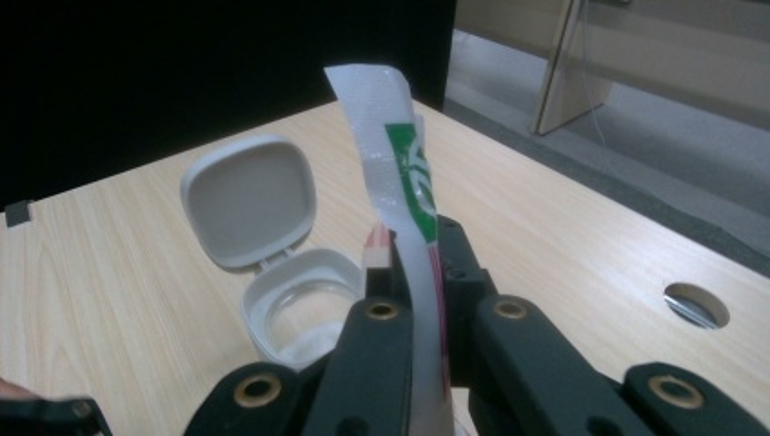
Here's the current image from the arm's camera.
how wide would u say the white lid @ (247, 184) is
[millimeters] Return JSON.
Answer:
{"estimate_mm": 74}
